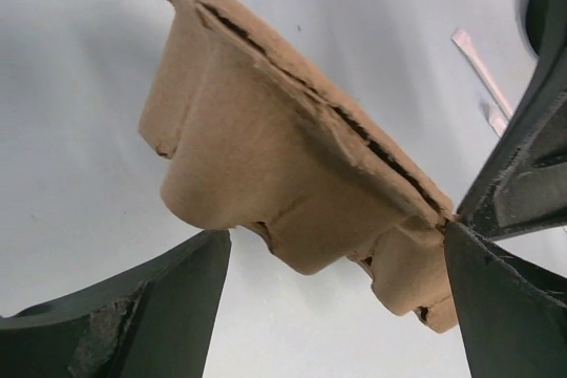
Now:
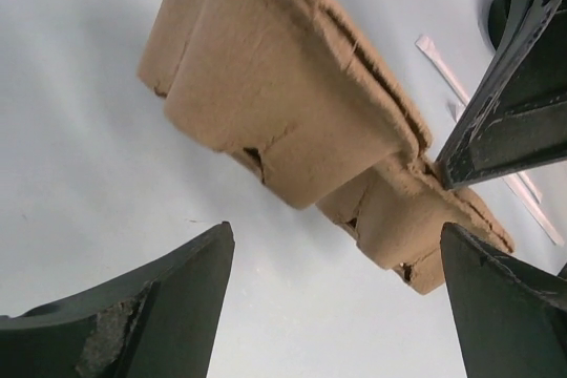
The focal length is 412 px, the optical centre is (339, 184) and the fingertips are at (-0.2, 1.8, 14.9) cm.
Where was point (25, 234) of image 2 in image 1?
[30, 236]
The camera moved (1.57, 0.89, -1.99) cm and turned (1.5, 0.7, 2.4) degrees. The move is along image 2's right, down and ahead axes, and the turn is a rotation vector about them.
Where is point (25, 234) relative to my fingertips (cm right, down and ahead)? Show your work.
Match in image 1: (30, 236)
Lens distortion: small
Corrected for the turn = (30, 236) rotated by (-1.5, -0.7, -2.4) degrees = (23, 261)
Disparity in y = 261 - 234 = 27 px
Pixels from centre = 261 - 184 = 77 px
Depth = (focal length × move down - pixels from centre × move ahead) / disparity = (412 × 0.89 - 77 × (-1.99)) / 27 = (366.68 - (-153.23)) / 27 = 519.91 / 27 = 19.3 cm
Right of the camera ≈ -14.9 cm
Down from the camera ≈ 2.4 cm
From the fingertips = (right, down, depth) - fingertips = (-14.9, 2.4, 19.3) - (-0.2, 1.8, 14.9) = (-14.7, 0.6, 4.4) cm
If I closed now, would that point be between the fingertips? no
